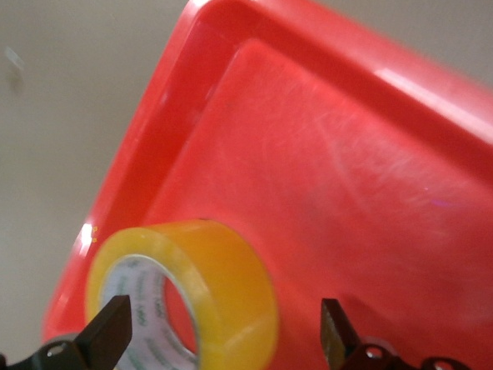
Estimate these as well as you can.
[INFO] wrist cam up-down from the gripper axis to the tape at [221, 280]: 1.3 centimeters up
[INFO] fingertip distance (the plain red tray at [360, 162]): 9.8 centimeters
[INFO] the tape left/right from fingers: 0.4 centimeters left
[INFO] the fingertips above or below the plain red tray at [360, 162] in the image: below
